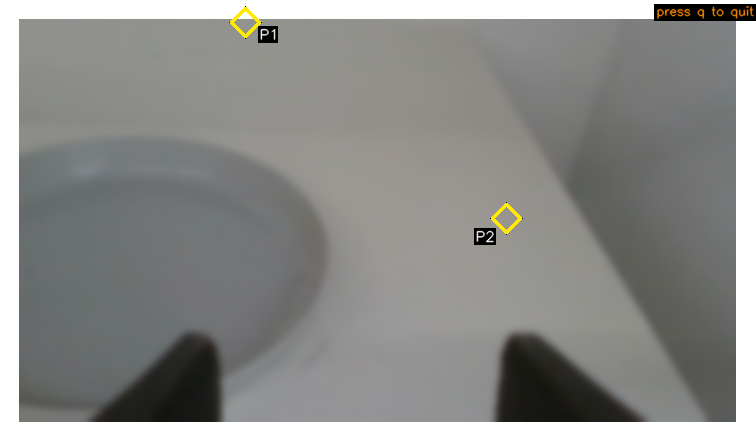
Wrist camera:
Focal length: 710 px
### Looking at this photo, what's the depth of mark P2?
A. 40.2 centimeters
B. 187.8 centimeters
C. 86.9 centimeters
A

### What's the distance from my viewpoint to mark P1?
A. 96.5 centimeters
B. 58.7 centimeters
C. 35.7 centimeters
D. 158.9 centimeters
B

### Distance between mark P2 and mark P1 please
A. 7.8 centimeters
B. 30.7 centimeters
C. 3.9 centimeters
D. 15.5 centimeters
B

